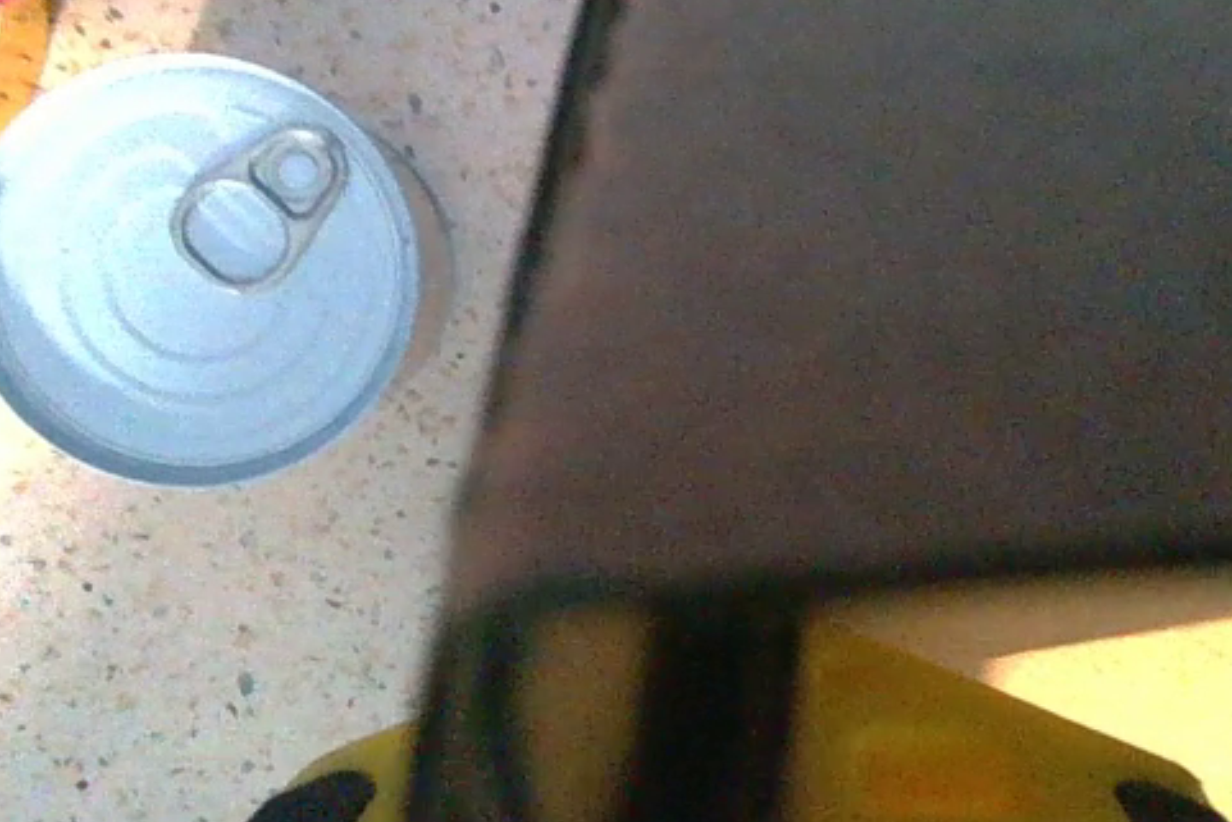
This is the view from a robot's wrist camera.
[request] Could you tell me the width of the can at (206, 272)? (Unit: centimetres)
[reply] about 7.4 cm
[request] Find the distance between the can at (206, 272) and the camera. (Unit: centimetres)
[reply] about 17.1 cm
